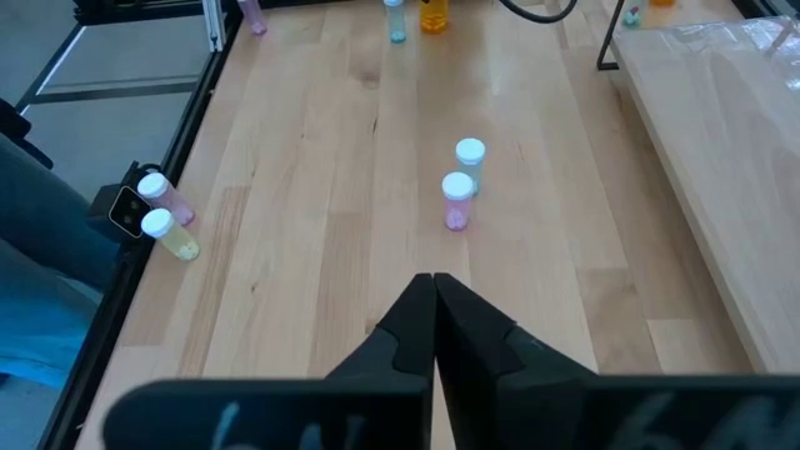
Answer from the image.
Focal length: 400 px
Give the distance from the end effector fingertips to the white round cap at <456, 183>.
approx. 0.253 m
I need the distance from the fingertips to the smaller bottle at <163, 226>.
approx. 0.342 m
